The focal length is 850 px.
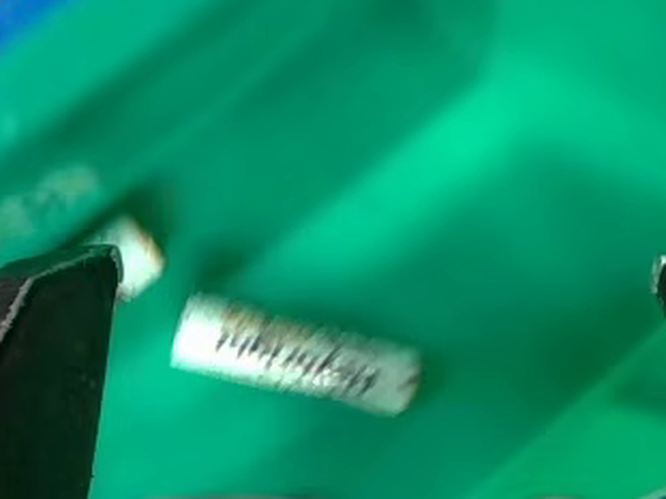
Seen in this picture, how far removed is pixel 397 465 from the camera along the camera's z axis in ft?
0.598

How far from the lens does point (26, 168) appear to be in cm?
10.7

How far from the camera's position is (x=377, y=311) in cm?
18.0

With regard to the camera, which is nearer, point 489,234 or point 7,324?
point 7,324

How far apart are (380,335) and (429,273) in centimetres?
1.7

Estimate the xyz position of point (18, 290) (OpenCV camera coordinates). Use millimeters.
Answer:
(-28, 4, 75)

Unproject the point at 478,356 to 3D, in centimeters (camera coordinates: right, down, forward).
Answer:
(3.1, 2.3, 18.1)

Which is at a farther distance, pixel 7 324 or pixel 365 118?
pixel 365 118

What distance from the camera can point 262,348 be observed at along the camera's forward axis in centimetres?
17.3

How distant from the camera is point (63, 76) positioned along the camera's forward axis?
0.101 meters

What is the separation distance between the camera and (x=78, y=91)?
0.101 meters

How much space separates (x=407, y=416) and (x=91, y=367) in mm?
106

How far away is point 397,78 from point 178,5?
7.4 cm

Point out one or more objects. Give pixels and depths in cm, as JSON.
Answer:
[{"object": "batteries", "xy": [294, 356], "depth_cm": 17.5}]

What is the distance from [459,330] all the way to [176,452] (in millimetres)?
66

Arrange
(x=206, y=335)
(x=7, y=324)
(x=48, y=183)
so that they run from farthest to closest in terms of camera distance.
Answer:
(x=206, y=335) → (x=48, y=183) → (x=7, y=324)

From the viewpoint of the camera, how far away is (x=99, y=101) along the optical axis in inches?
4.14

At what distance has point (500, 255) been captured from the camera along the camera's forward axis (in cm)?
17.9
